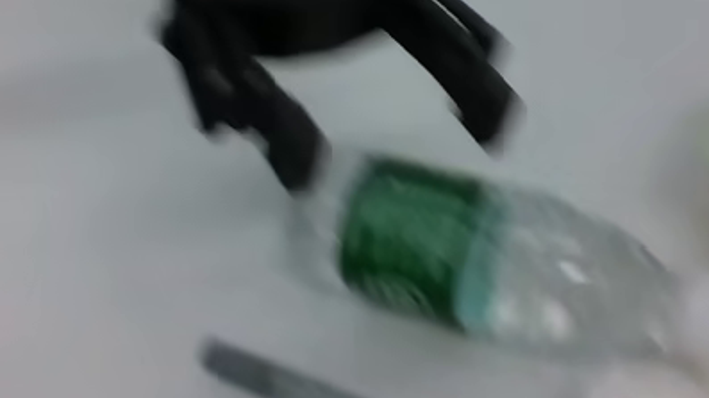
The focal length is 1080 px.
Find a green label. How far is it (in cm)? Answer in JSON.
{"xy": [413, 220], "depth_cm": 42.6}
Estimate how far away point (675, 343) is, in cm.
39.7
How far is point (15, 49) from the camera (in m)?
0.676
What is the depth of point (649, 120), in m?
0.562
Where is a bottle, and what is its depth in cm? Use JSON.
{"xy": [461, 252], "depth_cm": 41.6}
